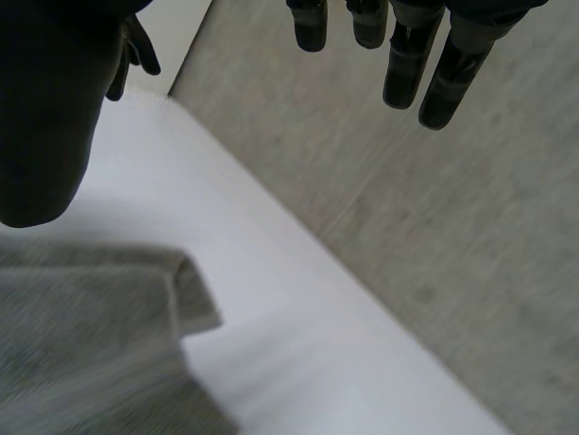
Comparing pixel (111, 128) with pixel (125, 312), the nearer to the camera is pixel (125, 312).
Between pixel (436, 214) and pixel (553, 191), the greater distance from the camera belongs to pixel (436, 214).
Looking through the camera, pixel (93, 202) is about 44.2 centimeters away.
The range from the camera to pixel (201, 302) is 41.1 centimeters.
